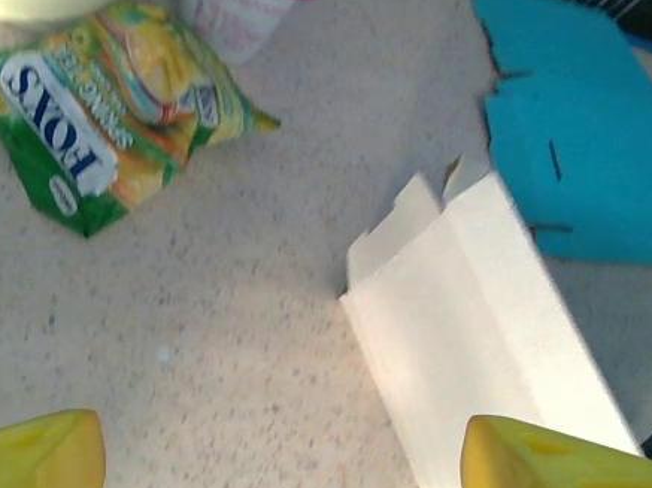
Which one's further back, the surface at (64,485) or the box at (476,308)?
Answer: box at (476,308)
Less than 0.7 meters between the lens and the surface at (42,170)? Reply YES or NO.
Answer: YES.
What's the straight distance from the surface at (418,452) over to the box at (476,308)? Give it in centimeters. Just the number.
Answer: 13.3
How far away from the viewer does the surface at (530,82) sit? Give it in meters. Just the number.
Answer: 0.555
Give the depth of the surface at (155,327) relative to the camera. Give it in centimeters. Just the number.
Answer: 32.9
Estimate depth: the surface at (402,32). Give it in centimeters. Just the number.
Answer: 54.4
